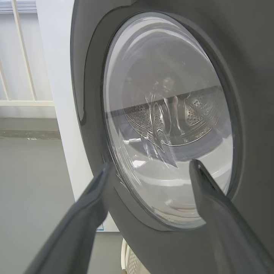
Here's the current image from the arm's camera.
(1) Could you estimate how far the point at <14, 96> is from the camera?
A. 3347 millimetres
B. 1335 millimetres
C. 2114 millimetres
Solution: B
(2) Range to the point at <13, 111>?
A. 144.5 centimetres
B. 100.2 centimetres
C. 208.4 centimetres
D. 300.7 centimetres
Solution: A
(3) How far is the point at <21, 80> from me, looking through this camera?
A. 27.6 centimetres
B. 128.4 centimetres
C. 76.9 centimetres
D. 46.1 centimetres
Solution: B
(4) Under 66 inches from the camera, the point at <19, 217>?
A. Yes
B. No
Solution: A
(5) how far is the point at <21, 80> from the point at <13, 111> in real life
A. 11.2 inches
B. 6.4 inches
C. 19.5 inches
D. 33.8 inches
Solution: A
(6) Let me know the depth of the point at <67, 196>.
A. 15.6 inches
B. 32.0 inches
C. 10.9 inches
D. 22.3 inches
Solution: B
